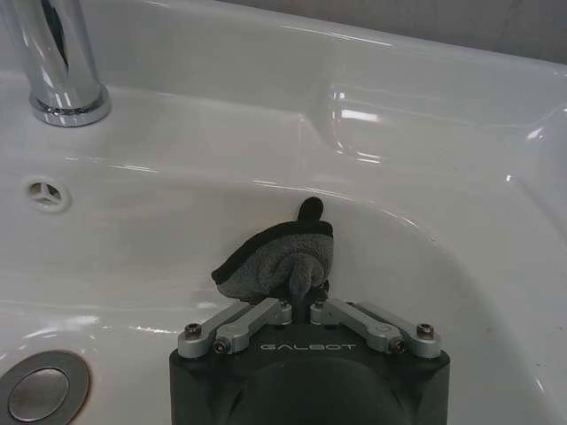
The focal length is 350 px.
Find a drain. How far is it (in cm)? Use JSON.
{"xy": [48, 195], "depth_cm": 22.2}
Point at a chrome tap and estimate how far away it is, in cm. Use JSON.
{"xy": [48, 28], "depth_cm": 19.6}
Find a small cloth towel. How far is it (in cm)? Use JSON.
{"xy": [284, 261], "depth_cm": 19.5}
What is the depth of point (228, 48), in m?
0.260
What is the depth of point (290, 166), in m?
0.251
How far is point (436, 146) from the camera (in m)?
0.280
